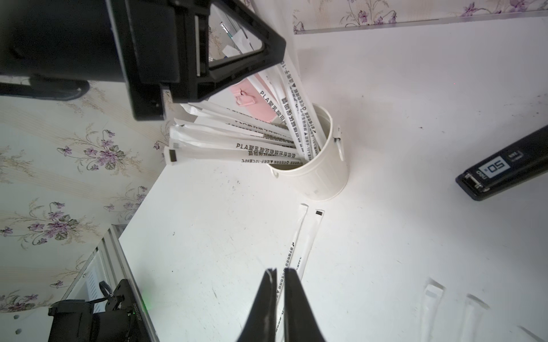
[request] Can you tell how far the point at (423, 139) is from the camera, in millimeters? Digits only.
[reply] 274
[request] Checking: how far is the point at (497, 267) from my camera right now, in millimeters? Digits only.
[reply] 195
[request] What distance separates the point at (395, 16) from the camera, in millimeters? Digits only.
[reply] 395
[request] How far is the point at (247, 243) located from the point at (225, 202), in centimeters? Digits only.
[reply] 10
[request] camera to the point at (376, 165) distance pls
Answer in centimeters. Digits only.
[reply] 29
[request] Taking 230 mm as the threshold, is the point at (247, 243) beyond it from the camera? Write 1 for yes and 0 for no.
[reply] 1
